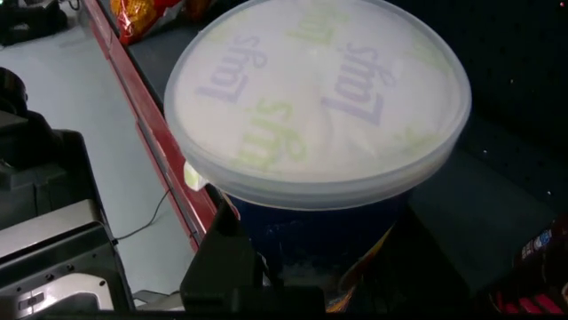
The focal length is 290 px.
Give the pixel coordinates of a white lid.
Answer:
(320, 89)

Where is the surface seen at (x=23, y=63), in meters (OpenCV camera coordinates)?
(-1.916, -0.727, 2.090)

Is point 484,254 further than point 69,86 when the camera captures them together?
No

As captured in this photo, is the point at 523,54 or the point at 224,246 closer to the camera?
the point at 224,246

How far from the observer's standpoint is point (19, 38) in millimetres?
2166

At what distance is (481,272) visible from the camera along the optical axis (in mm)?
263

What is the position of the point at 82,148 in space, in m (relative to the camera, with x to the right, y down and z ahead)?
(-0.410, -0.028, 0.579)

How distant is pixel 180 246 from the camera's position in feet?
3.871

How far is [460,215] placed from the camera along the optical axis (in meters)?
0.299

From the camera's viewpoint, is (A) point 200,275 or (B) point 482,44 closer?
(A) point 200,275

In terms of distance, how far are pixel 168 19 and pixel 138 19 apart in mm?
60

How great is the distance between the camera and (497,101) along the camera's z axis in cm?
31.8

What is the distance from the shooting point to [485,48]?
30.7 cm

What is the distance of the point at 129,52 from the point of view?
0.542 meters

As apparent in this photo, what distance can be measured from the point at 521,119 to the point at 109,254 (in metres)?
0.633

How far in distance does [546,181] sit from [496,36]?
0.517ft

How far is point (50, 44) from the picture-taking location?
2227 mm

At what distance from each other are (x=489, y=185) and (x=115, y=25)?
0.711m
